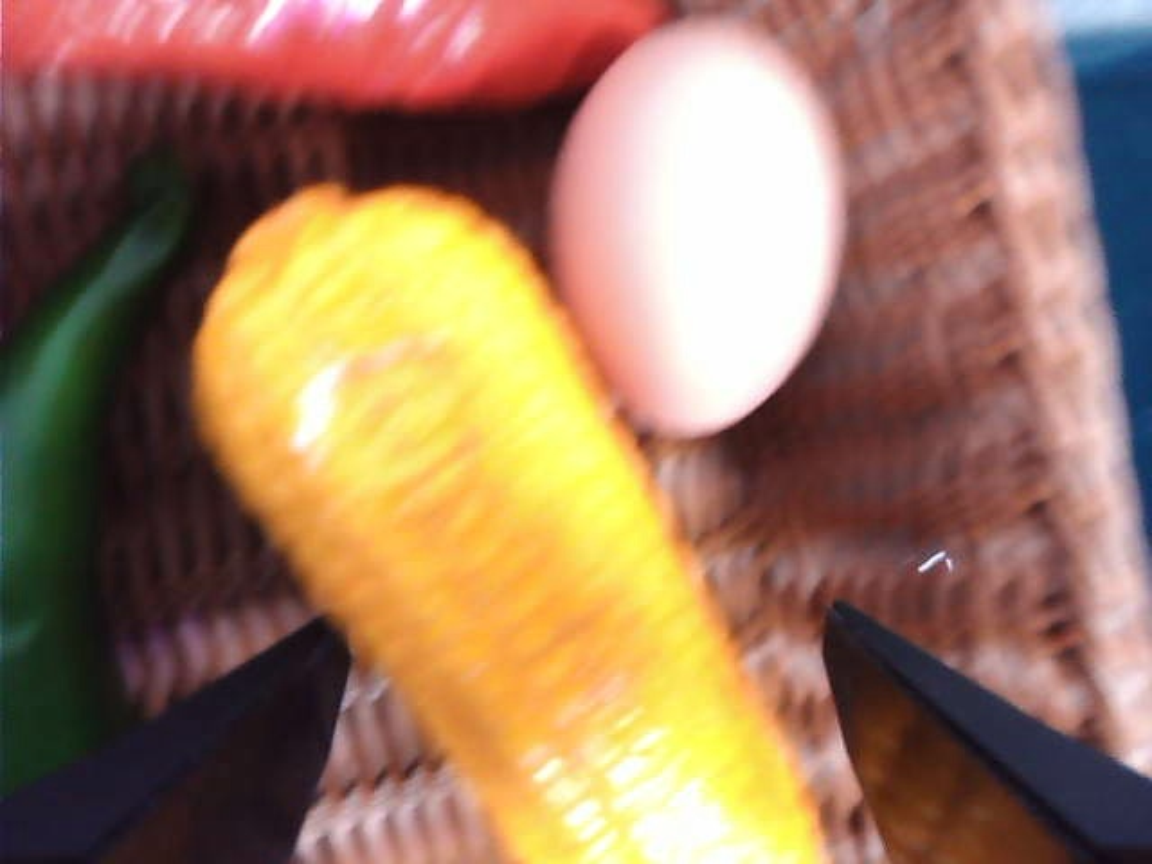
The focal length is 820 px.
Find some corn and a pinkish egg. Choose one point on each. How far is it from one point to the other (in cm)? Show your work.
Corn: at (485, 596), depth ≈ 10.3 cm
Pinkish egg: at (699, 227), depth ≈ 11.9 cm
Offset in the image plane ≈ 5.8 cm
Depth offset = 11.9 - 10.3 = 1.6 cm
Distance = √(offset in the image plane² + depth offset²) = √(5.8² + 1.6²) = 6.0 cm
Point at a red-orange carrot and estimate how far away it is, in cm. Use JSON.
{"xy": [341, 45], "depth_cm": 11.6}
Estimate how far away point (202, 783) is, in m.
0.085
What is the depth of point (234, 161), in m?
0.138
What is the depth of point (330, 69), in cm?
11.7
